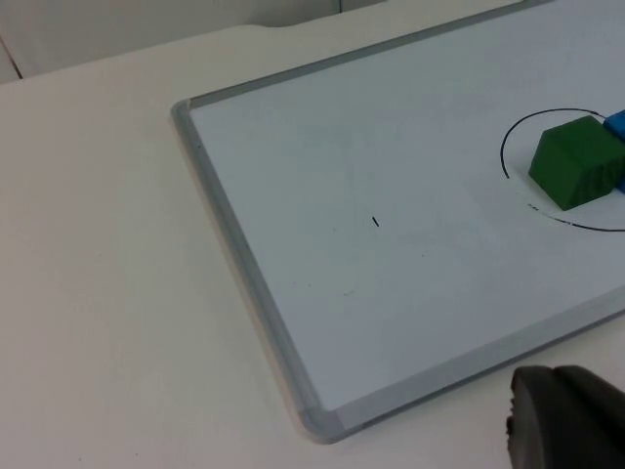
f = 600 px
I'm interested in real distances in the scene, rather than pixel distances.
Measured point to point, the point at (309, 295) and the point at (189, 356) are 9.8 cm apart.
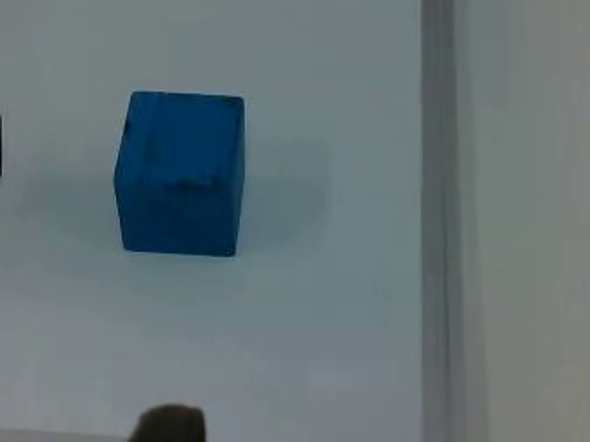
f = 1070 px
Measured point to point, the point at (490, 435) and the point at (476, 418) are 0.8 cm apart.
